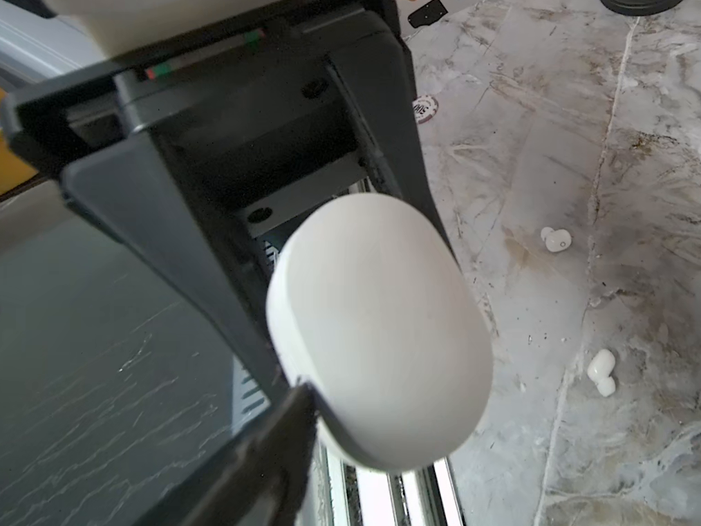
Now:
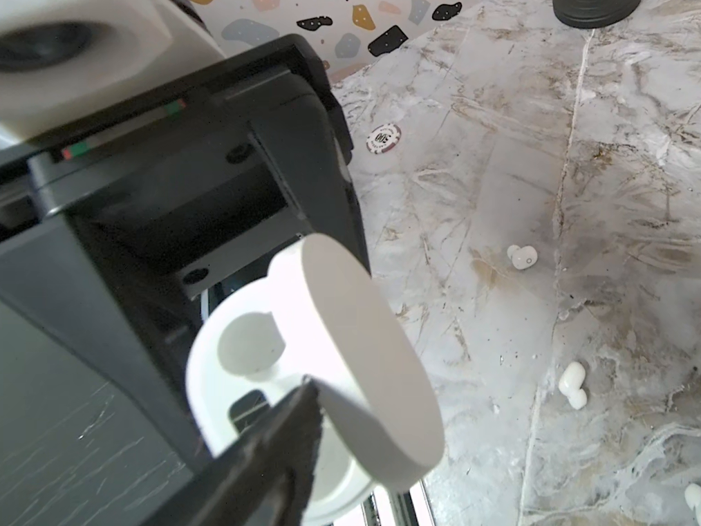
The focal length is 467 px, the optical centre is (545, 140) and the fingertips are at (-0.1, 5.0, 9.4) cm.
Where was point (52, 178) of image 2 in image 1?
[137, 96]
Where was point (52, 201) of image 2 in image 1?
[138, 118]
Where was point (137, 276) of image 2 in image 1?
[211, 205]
